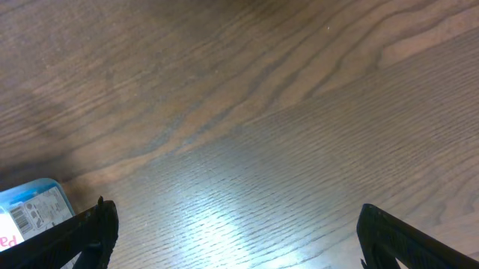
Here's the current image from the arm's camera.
Along where the gripper points, the separation between its tips and the barcode at (20, 220) is 3.3 inches.
To line the gripper up with the barcode at (20, 220), it needs to move 7.4 inches to the left.
